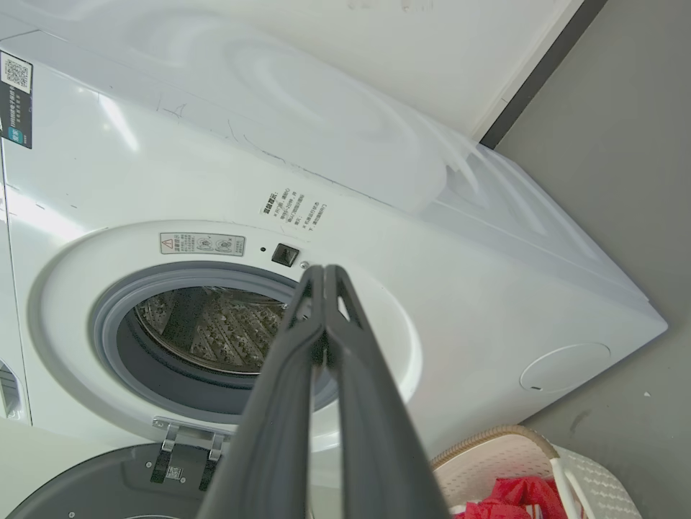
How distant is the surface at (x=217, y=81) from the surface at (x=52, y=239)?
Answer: 212mm
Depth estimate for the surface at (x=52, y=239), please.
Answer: 298mm
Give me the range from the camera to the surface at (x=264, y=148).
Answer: 268mm
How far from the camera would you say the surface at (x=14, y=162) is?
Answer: 252mm
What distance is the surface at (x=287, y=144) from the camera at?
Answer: 295mm
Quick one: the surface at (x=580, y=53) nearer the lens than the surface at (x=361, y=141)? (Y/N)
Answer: N
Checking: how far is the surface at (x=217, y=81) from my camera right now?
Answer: 328mm
